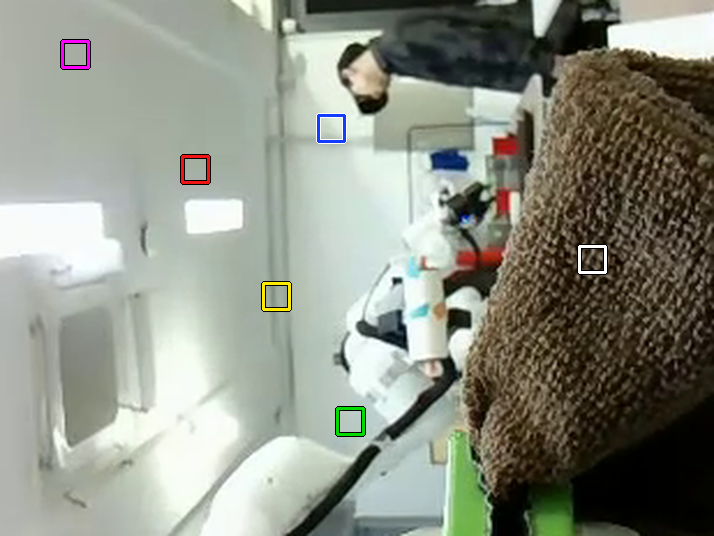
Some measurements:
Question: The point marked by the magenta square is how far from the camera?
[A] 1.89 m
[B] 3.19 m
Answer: B

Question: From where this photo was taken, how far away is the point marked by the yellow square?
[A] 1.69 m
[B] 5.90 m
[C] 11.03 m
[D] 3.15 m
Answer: B

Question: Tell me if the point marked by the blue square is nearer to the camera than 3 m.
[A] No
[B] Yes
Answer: A

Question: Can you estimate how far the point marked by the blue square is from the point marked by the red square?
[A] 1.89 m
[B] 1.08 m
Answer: A

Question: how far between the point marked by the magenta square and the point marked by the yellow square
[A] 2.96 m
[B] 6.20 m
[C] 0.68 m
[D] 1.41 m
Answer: A

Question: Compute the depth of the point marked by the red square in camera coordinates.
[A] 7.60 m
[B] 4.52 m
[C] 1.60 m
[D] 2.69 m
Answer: B

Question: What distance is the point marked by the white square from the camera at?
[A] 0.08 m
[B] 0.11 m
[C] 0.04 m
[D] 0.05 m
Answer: B

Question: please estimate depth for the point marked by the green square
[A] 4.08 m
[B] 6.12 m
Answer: B

